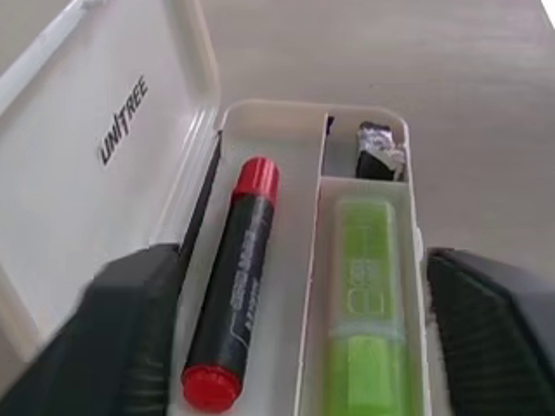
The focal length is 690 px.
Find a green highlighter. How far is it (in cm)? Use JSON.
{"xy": [370, 401], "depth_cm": 19.1}
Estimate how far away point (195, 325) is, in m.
0.230
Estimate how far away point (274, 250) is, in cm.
26.2
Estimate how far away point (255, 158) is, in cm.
28.2
